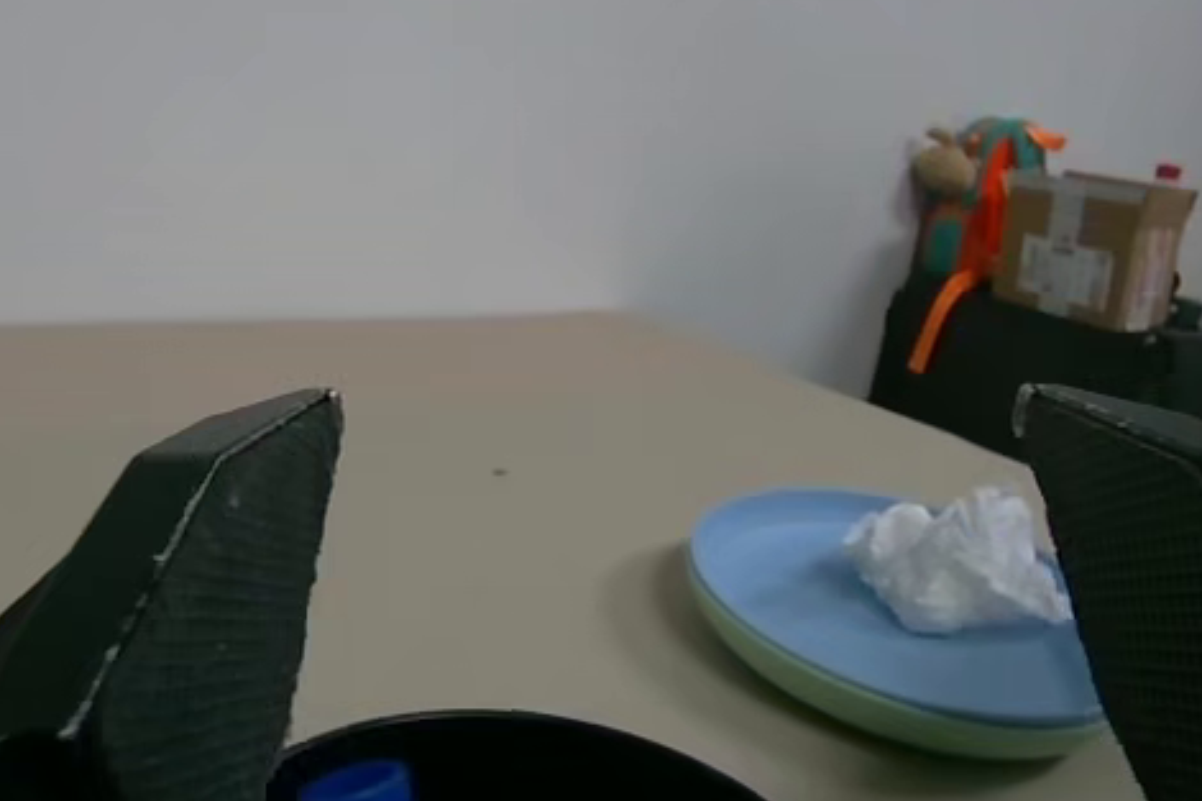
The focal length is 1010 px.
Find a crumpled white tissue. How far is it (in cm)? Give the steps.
Location: (952, 559)
Endpoints: (944, 508), (967, 628)
Span in the image = √((967 - 944)² + (628 - 508)²) = 122 px
True span ≈ 4.9 cm
Depth = focal length × true span / span in the image = 1010 × 4.9 / 122 = 40.6 cm
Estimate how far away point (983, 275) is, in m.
1.138
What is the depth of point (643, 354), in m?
0.842
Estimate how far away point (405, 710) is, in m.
0.305
